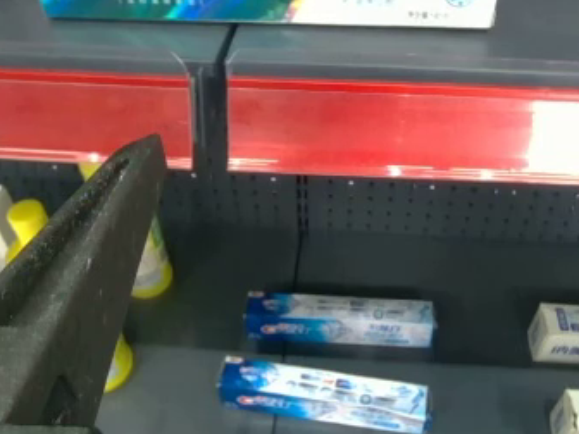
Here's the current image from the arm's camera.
Input: Please report the distance between the lens and point (x=211, y=271). Report lengths in centimetres.
Output: About 68.1 cm
Input: How far away from the viewer does point (x=436, y=192) sit? Report lengths in centimetres.
Output: About 68.4 cm
Input: What is the Euclidean distance between point (x=347, y=322) and point (x=436, y=192)? Report lengths in centimetres.
Output: About 20.6 cm
